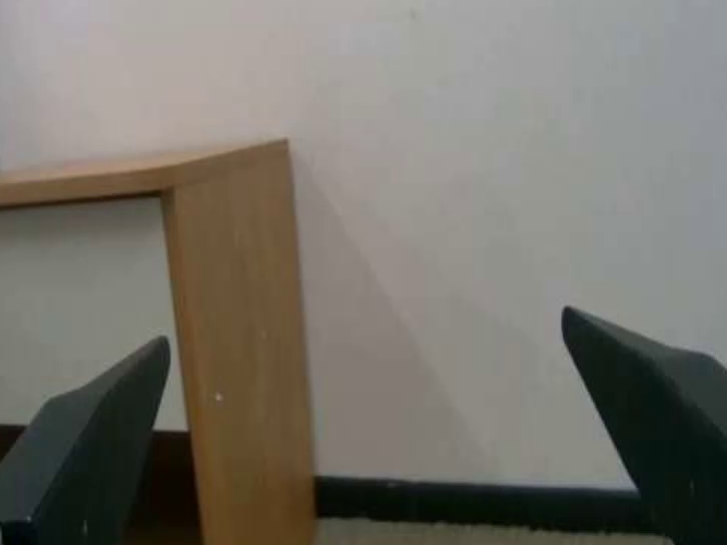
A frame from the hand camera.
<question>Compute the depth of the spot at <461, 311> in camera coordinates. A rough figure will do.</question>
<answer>68 centimeters.</answer>
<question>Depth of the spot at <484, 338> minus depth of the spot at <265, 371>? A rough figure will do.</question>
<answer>14 centimeters.</answer>
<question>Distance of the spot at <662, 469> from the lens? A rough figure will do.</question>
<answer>9 centimeters.</answer>
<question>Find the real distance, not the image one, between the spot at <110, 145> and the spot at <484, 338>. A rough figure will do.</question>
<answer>57 centimeters.</answer>
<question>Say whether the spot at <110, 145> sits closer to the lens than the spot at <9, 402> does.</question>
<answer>No.</answer>
